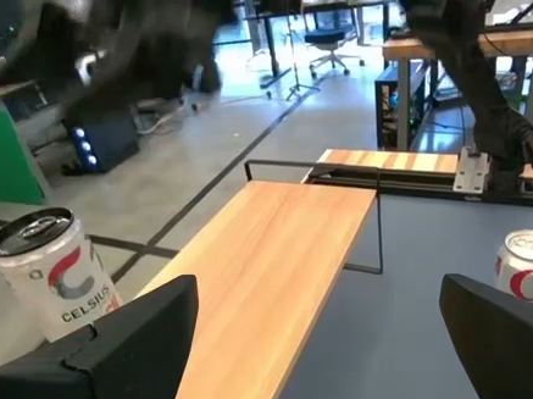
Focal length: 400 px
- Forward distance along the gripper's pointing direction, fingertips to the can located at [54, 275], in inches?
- 5.3 inches forward.
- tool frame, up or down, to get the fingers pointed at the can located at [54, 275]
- Down.
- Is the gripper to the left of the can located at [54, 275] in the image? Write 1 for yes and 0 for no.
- 0
